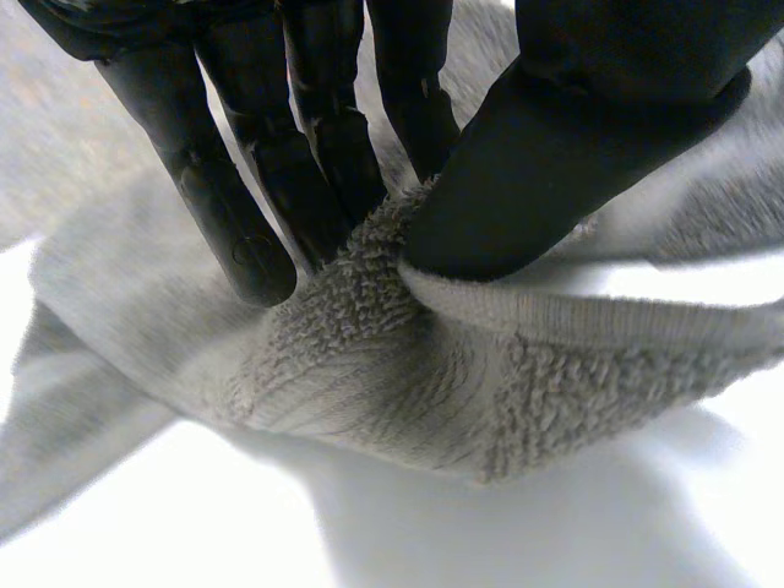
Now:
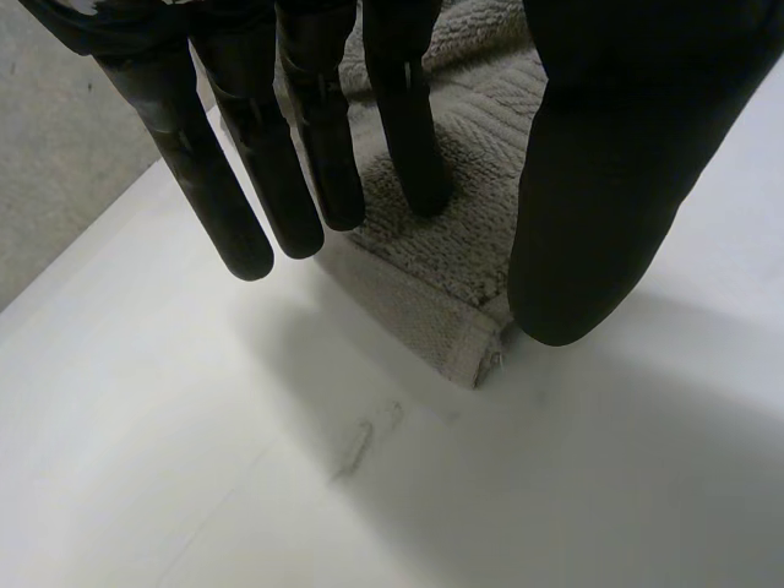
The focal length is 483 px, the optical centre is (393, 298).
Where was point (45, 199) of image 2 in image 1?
[68, 173]
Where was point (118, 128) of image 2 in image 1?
[144, 132]
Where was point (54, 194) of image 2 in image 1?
[76, 171]
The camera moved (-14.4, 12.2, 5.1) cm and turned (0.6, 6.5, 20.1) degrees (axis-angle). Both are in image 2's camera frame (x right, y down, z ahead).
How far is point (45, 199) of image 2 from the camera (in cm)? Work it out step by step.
Same point in image 1: (68, 173)
Lens distortion: small
With the camera's turn undone = (68, 173) rotated by (-0.6, -6.5, -20.1) degrees = (-43, 307)
Shift in y = 307 - 199 = 108 px
Pixels from centre = 307 - 298 = 9 px
Depth = (focal length * move down - pixels from centre * move ahead) / shift = (483 * 12.2 - 9 * 5.1) / 108 = (5892.6 - 45.9) / 108 = 5846.7 / 108 = 54.1 cm
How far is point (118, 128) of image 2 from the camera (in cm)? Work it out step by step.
Same point in image 1: (144, 132)
Lens distortion: small
With the camera's turn undone = (144, 132) rotated by (-0.6, -6.5, -20.1) degrees = (26, 238)
Shift in y = 238 - 128 = 110 px
Pixels from centre = 238 - 298 = -60 px
Depth = (focal length * move down - pixels from centre * move ahead) / shift = (483 * 12.2 - (-60) * 5.1) / 110 = (5892.6 - (-306)) / 110 = 6198.6 / 110 = 56.4 cm
